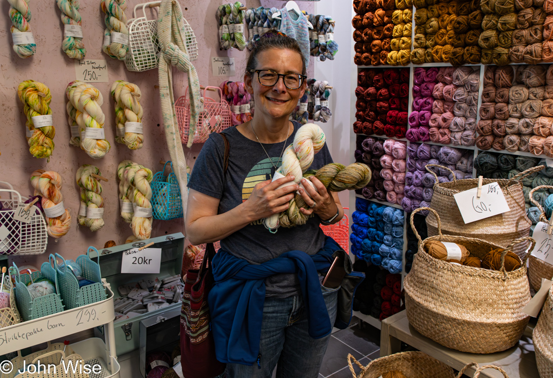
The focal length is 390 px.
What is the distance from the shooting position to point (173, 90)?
2371 mm

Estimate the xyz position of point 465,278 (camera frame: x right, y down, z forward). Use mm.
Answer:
(479, 226, 998)

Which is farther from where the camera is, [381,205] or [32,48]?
[381,205]

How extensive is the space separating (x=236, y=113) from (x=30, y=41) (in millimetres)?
1109

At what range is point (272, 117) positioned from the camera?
1.17 metres

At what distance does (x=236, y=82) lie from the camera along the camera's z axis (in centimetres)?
246

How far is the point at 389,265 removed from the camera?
234cm

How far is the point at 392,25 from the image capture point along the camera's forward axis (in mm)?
2115

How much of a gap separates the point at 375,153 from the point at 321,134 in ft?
4.09

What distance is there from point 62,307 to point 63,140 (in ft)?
3.20

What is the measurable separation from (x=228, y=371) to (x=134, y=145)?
4.10 ft

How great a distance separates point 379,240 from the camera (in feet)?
7.94

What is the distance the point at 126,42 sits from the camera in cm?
203

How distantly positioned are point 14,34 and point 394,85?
1871mm

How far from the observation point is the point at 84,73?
2025 mm

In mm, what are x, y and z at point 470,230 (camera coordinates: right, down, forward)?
(666, 144, 1356)

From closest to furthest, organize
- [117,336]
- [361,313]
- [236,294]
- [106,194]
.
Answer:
[236,294]
[117,336]
[106,194]
[361,313]

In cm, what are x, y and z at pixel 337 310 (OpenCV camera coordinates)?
(21, 42, 137)

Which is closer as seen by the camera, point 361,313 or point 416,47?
point 416,47

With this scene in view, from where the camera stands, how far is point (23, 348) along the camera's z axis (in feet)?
4.19

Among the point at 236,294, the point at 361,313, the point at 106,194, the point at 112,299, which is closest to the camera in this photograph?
the point at 236,294

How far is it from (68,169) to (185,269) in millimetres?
837
